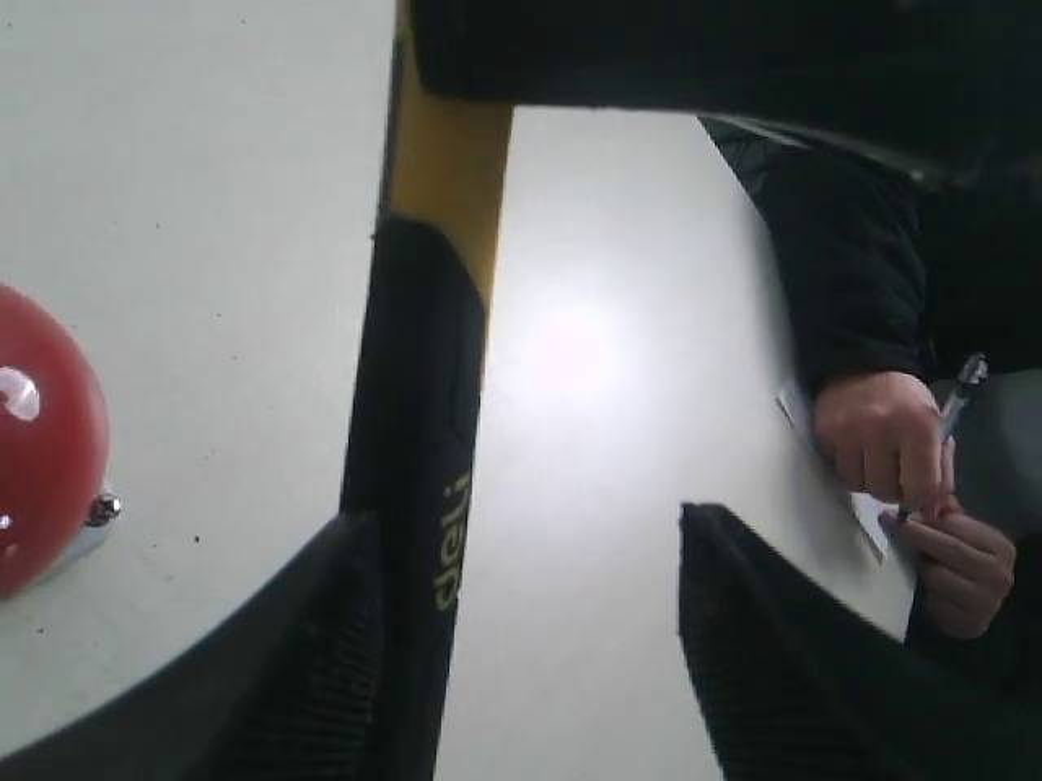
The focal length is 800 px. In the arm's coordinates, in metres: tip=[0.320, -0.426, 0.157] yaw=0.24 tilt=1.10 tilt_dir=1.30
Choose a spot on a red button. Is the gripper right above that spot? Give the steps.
Red button: at (52, 402)
Where the gripper would land: (98, 691)
Error right in the picture ≈ -0.046 m
Error up in the picture ≈ 0.051 m
Picture right, in the arm's axes = (cos(yaw), sin(yaw)) = (cos(0.24), sin(0.24)) = (0.971, 0.238)
Picture up, in the arm's axes = (-sin(yaw), cos(yaw)) = (-0.238, 0.971)
Move = error right · picture right + error up · picture up = -0.046 · (0.971, 0.238) + 0.051 · (-0.238, 0.971) = (-0.057, 0.039) m
Target = tip + move = (0.320, -0.426) + (-0.057, 0.039) = (0.263, -0.387) m
Distance to move = √((-0.057)² + 0.039²) = 0.069 m
Lined up (within 0.02 m)? 0.069 ≥ 0.02, so no
